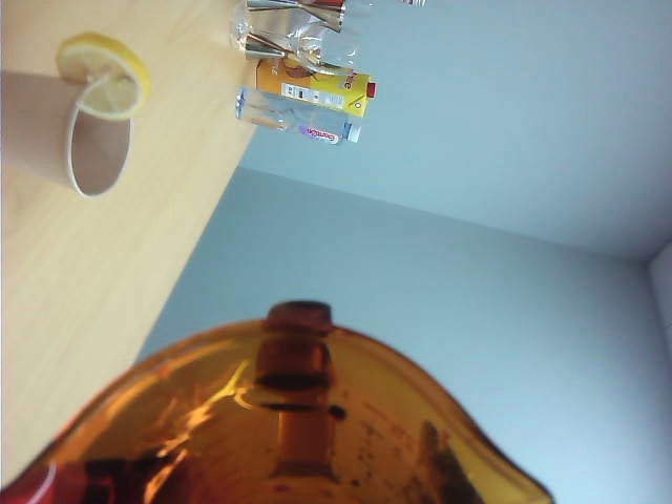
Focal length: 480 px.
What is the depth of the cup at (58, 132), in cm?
29.0
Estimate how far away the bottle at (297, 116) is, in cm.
91.4
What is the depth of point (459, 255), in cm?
258.3
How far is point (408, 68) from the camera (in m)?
2.115
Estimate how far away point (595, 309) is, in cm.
248.5
